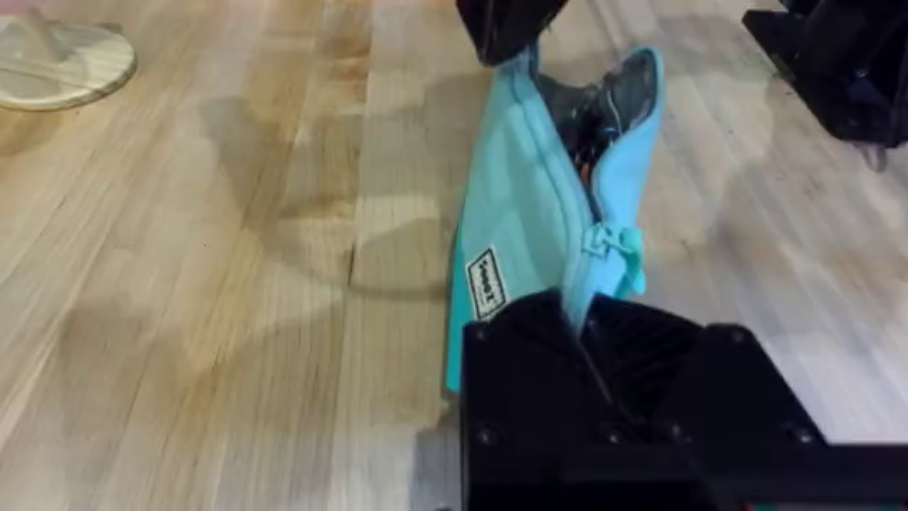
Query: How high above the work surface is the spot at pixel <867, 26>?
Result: Its height is 2.4 inches.
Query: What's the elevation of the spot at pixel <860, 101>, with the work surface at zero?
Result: It's 0.6 inches up.
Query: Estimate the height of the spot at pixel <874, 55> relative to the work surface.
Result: Its height is 1.7 inches.
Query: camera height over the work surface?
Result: The camera is at 9.4 inches.
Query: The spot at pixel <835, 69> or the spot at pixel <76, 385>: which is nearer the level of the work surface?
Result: It's the spot at pixel <76, 385>.
